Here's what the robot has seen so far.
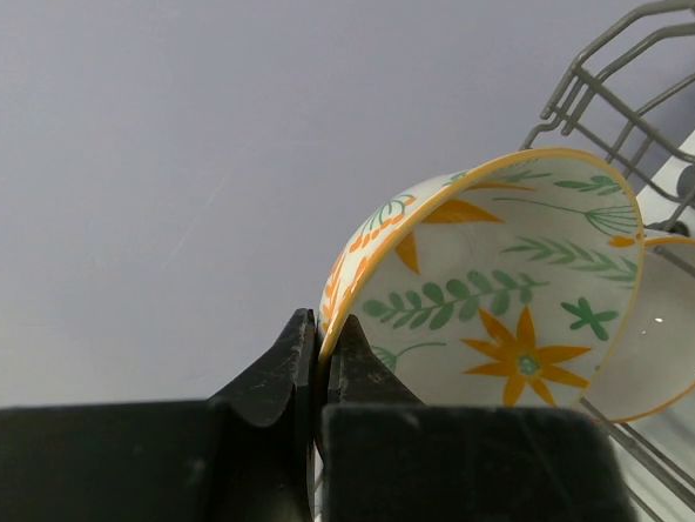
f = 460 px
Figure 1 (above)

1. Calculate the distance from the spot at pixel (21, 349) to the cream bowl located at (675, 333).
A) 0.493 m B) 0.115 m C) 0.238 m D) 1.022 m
A) 0.493 m
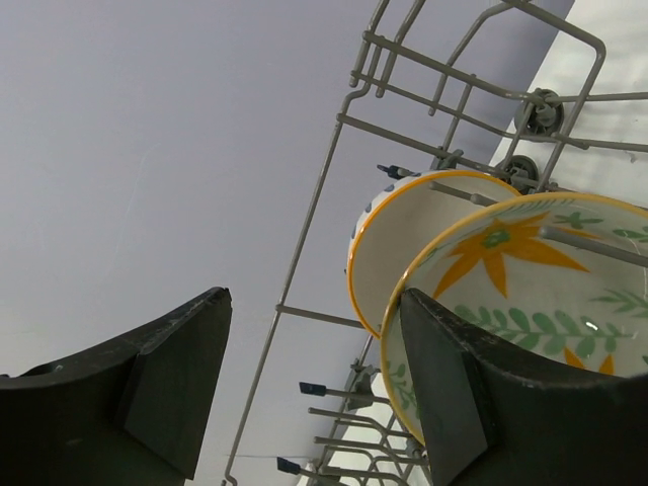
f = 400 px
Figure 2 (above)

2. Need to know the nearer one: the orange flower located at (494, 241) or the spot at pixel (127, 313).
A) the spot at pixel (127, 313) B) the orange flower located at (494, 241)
B) the orange flower located at (494, 241)
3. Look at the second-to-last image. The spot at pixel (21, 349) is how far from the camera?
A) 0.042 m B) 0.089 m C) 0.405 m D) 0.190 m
C) 0.405 m
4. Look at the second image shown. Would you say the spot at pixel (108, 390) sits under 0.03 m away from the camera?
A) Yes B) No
B) No
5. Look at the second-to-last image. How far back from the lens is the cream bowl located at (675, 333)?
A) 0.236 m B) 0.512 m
A) 0.236 m
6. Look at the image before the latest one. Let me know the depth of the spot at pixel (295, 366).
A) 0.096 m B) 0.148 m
A) 0.096 m
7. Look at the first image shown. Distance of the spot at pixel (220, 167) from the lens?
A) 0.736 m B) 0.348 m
B) 0.348 m
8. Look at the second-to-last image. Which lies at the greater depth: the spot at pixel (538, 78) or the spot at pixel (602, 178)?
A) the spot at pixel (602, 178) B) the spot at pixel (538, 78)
B) the spot at pixel (538, 78)
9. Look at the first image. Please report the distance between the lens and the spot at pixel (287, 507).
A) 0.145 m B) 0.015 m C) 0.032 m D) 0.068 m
D) 0.068 m
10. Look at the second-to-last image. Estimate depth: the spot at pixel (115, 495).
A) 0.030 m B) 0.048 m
A) 0.030 m
